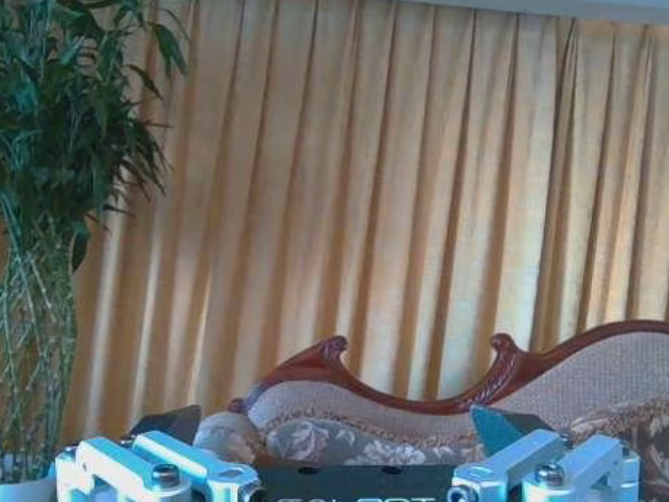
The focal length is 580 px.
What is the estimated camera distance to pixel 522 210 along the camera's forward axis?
2.51m

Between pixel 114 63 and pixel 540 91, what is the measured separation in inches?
68.67

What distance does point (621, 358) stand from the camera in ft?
6.29

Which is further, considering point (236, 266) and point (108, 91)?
point (236, 266)

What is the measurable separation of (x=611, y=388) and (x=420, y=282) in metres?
0.88

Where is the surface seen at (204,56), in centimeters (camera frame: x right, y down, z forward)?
(-58.0, -86.8, 258.9)

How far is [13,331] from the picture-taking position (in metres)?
1.79

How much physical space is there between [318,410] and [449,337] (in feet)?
3.03

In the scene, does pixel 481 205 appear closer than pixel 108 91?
No

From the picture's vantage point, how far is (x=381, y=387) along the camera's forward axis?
246.1 centimetres

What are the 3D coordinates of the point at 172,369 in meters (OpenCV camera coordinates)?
(-0.718, 0.529, 2.502)

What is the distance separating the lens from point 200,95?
2.58m

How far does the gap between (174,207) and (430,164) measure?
45.11 inches

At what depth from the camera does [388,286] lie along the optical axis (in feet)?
8.21

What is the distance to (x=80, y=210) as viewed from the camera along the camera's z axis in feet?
6.05

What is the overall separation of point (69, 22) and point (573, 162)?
2.07 meters

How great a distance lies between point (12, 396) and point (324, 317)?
4.075 ft

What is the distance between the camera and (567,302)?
2.52 m

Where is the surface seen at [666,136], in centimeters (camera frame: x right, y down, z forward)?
(144.9, -49.6, 258.9)

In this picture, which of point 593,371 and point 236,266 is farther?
point 236,266

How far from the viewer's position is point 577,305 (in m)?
2.53
